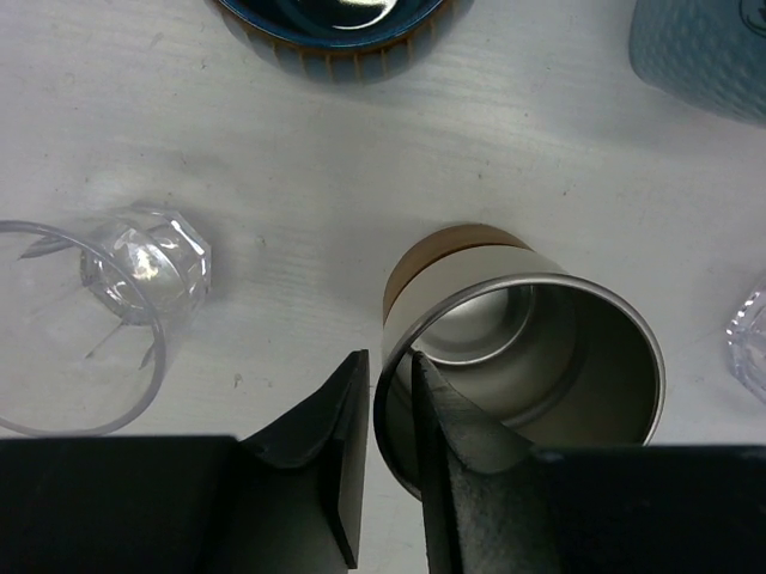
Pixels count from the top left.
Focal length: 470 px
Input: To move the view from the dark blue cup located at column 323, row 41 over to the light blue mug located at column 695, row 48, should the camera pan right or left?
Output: right
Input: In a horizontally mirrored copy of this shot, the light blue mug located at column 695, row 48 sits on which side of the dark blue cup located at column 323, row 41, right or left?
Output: left
